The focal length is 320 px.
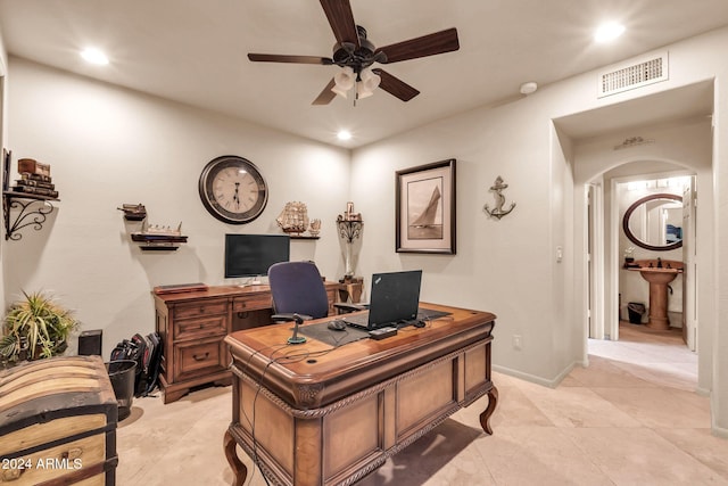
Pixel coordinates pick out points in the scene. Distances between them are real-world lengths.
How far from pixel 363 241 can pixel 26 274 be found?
3464 millimetres

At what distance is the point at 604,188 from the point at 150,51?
546 centimetres

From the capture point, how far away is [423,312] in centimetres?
226

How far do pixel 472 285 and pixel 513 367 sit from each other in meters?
0.90

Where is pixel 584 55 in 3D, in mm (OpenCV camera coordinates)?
(1730, -1475, 2520)

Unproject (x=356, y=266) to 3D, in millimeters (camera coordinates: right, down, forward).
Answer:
(-112, 361, 4840)

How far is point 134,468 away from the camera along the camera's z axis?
190cm

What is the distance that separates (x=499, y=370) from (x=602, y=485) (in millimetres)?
1584

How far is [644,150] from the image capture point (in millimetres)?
3037

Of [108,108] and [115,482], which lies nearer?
[115,482]

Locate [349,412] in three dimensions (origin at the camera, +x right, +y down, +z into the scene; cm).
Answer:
(-6, 71, 134)

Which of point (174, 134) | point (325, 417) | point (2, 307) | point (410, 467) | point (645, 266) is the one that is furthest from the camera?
point (645, 266)

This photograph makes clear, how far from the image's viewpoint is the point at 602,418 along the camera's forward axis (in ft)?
8.12

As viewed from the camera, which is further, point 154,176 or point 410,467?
point 154,176

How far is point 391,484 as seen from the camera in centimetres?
179

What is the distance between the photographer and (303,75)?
9.23 feet

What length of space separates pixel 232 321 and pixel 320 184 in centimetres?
221

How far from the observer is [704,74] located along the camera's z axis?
7.41ft

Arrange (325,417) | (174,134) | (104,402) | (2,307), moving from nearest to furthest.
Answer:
1. (325,417)
2. (104,402)
3. (2,307)
4. (174,134)

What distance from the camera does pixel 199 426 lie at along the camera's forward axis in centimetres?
236

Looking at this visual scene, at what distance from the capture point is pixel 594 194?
4.09 metres

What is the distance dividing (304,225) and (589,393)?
3.49 metres

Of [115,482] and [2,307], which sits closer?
[115,482]
